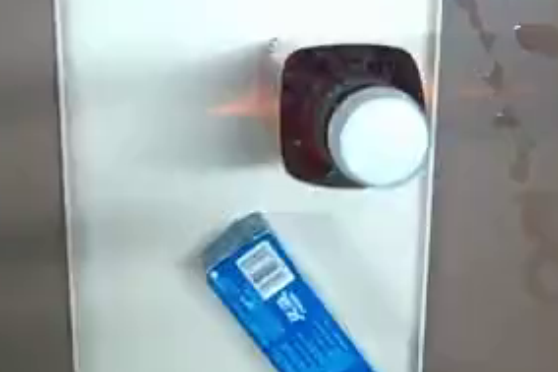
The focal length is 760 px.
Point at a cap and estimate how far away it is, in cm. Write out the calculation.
Location: (376, 130)
Opposite edges: (327, 136), (429, 136)
Apparent size = 429 − 327 = 102 px
True size ≈ 4.1 cm
Depth = focal length × true size ÷ apparent size = 760 × 4.1 ÷ 102 = 30.5 cm
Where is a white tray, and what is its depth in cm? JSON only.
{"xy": [169, 12], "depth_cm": 52.6}
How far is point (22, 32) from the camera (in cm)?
52.4
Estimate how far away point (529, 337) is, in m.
0.595
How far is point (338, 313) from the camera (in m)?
0.581
